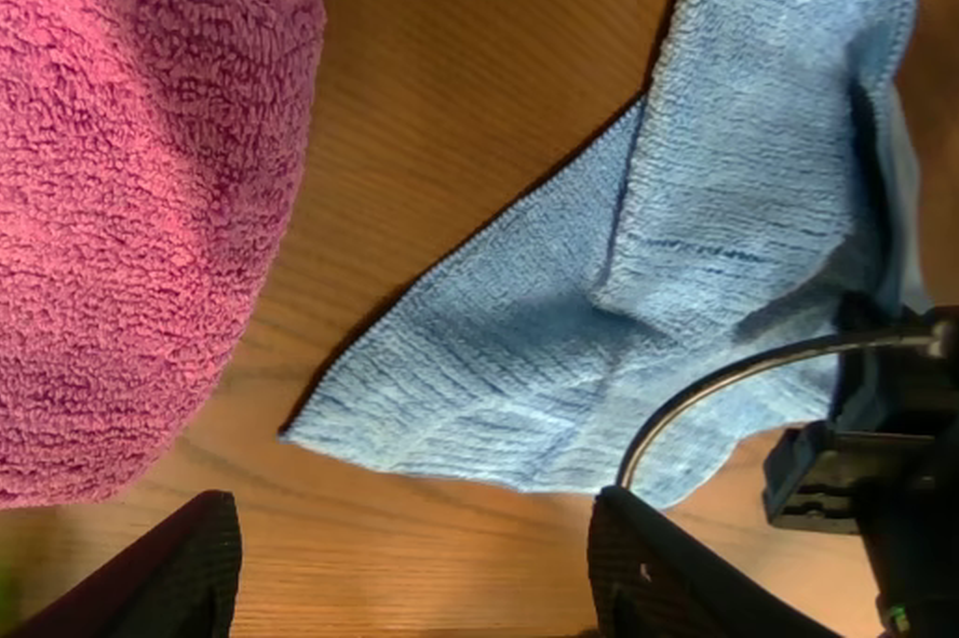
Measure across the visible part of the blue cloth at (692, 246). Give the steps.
Actual size ≈ 27.8 cm
Edges: (483, 479), (914, 1)
Size in pixels = √((914 - 483)² + (479 - 1)²) = 644 px
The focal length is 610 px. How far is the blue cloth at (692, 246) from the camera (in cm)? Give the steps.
Distance from the camera = focal length · actual size / size in pixels = 610 · 27.8 / 644 = 26.3 cm
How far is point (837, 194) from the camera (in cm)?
28.2
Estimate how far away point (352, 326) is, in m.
0.237
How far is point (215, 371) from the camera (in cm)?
15.0
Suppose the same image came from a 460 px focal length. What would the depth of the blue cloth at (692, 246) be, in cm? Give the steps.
Distance from the camera = focal length · actual size / size in pixels = 460 · 27.8 / 644 = 19.9 cm
